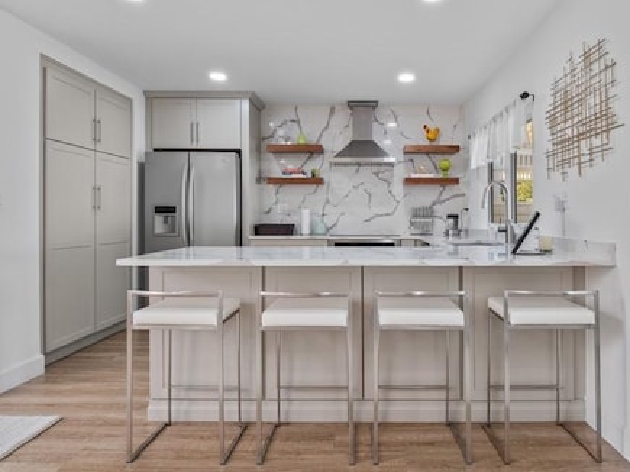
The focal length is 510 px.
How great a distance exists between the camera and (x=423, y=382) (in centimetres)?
277

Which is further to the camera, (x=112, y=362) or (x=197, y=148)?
(x=197, y=148)

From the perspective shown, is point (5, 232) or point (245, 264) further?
point (5, 232)

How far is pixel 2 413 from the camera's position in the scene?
10.3ft

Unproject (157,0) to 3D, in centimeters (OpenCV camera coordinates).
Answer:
(-95, -143, 319)

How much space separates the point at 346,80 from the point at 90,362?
10.7 feet

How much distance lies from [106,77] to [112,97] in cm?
19

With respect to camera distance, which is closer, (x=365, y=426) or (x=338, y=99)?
(x=365, y=426)

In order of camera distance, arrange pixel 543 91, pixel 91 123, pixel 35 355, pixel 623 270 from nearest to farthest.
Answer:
1. pixel 623 270
2. pixel 543 91
3. pixel 35 355
4. pixel 91 123

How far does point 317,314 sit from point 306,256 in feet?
1.58

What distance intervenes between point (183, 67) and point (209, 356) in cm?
282

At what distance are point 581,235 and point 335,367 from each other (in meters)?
1.56

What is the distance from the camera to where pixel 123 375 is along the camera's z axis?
3772mm

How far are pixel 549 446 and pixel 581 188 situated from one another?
54.1 inches

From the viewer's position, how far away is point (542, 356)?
271cm

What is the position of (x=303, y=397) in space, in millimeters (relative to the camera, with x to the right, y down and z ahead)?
(-54, 894, 2844)

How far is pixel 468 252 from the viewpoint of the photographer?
3011 mm

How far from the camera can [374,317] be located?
2414 mm

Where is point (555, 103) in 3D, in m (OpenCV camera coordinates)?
(1.50, -0.83, 3.01)

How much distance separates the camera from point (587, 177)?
260cm

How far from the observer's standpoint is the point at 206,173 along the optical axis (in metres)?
5.37

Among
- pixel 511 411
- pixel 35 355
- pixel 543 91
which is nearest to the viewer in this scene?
pixel 511 411

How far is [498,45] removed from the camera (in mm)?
3695
